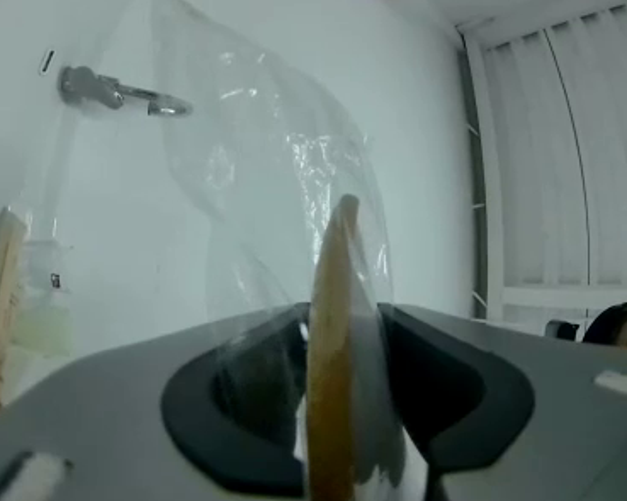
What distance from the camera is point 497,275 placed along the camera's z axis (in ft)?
4.385

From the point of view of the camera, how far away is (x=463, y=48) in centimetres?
133.3

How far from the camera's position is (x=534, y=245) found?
4.089 feet

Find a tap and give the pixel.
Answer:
(114,92)

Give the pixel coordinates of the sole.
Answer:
(335, 347)

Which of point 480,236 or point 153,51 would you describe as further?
point 480,236

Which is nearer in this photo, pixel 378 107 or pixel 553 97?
pixel 378 107

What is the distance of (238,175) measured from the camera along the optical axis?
1.987 ft

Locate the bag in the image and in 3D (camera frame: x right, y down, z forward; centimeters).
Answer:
[264,143], at (-13.6, -27.5, 63.3)

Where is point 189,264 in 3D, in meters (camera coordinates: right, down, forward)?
(-0.274, 0.038, 0.564)

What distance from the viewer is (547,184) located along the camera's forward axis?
1.136m

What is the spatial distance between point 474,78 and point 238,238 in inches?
73.44

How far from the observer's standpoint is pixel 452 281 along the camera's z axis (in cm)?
127.6

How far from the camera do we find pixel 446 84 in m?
1.224

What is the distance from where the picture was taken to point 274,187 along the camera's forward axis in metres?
0.666

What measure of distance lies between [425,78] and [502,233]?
1.025m

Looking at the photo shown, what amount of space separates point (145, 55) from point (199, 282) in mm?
534

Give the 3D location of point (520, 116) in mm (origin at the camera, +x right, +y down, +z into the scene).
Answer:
(1364, -818, 1192)

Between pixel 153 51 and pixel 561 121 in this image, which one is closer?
pixel 153 51

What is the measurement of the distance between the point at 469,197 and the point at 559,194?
56.6 centimetres
